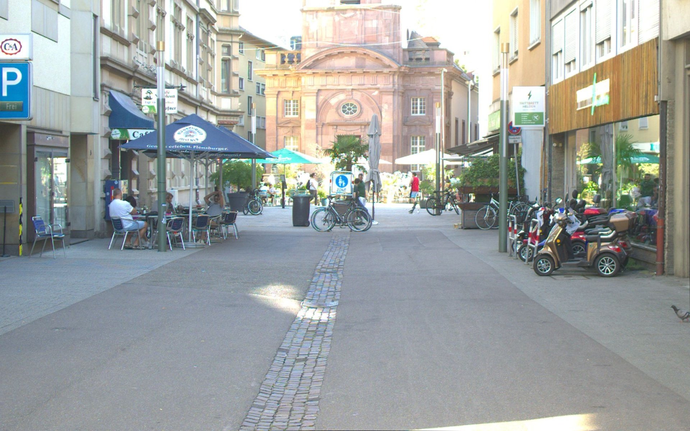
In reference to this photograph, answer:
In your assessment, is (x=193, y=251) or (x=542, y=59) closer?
(x=193, y=251)

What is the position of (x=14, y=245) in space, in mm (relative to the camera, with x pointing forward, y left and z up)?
(23947, 6382, -658)

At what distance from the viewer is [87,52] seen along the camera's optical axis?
92.4ft

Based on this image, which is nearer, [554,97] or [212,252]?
[212,252]

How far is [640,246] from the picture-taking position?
20534 millimetres

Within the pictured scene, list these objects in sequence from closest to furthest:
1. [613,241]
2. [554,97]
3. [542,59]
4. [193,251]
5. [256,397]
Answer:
[256,397], [613,241], [193,251], [554,97], [542,59]

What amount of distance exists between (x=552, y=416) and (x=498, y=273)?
1243 centimetres

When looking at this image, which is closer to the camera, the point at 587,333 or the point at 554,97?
the point at 587,333

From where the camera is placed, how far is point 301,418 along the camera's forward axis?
8.39 meters

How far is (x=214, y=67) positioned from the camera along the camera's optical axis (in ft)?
166

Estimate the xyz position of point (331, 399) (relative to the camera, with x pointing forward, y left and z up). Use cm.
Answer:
(904, 8, -138)

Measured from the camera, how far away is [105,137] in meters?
30.4

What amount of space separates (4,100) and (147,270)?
4.08 meters

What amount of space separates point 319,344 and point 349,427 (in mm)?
4475

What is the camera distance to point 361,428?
7.88m

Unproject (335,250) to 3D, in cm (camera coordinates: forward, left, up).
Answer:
(2775, 16, -89)

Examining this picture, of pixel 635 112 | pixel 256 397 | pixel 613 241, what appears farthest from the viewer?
pixel 635 112

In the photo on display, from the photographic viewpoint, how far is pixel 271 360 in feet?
36.3

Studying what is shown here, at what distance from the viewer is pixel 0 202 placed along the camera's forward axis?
2394cm

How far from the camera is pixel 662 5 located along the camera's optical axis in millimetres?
20416

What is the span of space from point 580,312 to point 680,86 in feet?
19.1

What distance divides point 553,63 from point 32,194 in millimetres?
15357

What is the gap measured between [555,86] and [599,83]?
17.5 feet
